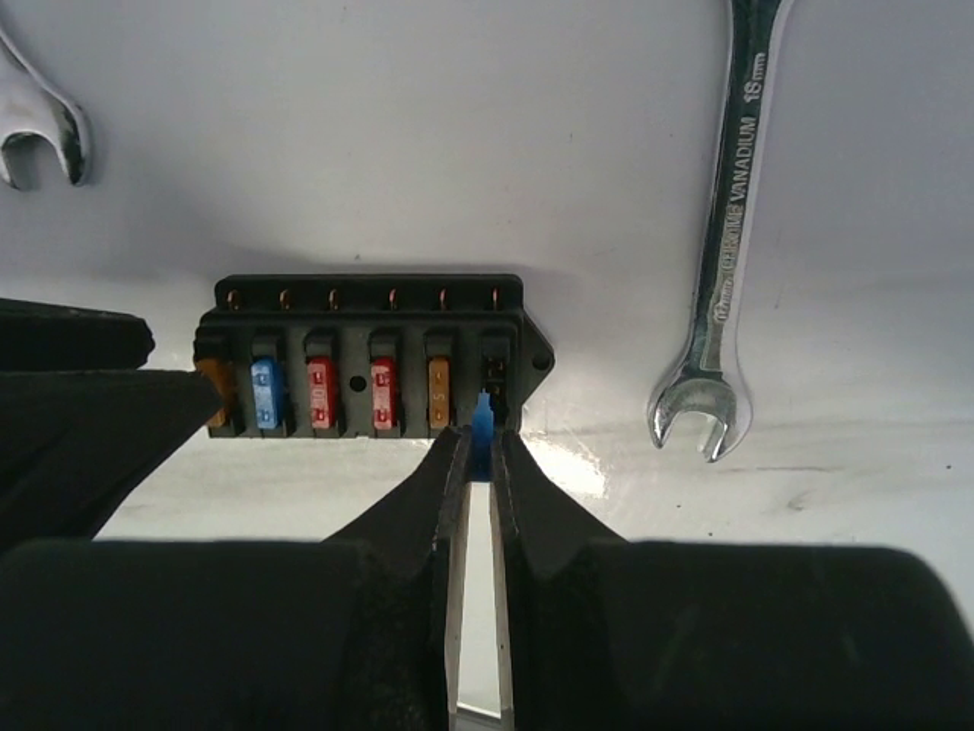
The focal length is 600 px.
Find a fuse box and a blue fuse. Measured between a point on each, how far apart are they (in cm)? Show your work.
Fuse box: pixel (312, 357), depth ≈ 16.2 cm
Blue fuse: pixel (265, 372), depth ≈ 16.0 cm
Gap across the image ≈ 1.3 cm
Depth gap = 16.2 - 16.0 = 0.2 cm
Straight-line distance = sqrt(gap across the image^2 + depth gap^2) = sqrt(1.3^2 + 0.2^2) = 1.3 cm
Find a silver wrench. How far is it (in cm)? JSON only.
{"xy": [705, 384], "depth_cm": 19.4}
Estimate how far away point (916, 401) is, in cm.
19.9
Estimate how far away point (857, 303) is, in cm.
18.8
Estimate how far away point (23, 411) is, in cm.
11.2
